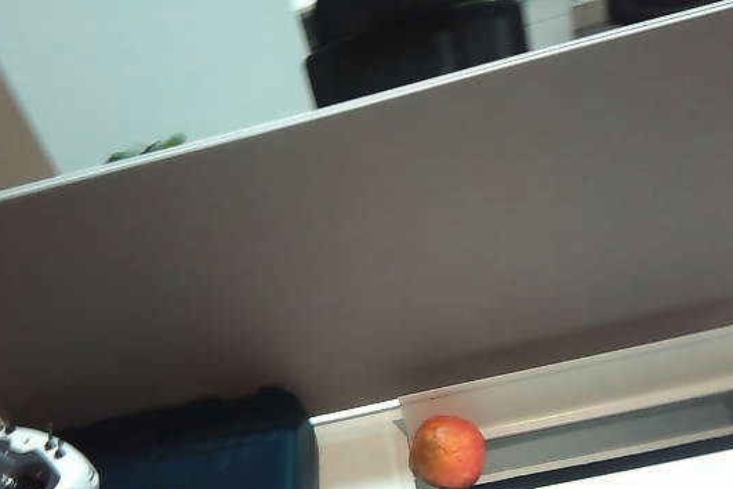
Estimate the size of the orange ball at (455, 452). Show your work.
Real size ≈ 7.1 cm
Edges: (410, 452), (485, 452)
Size in the image = 485 − 410 = 75 px
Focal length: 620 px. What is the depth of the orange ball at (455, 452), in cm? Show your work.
Distance from the camera = focal length × real size ÷ size in the image = 620 × 7.1 ÷ 75 = 58.7 cm
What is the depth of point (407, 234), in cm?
56.8
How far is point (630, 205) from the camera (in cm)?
56.4
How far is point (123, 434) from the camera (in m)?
0.651
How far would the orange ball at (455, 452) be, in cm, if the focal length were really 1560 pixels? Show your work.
Distance from the camera = focal length × real size ÷ size in the image = 1560 × 7.1 ÷ 75 = 147.7 cm
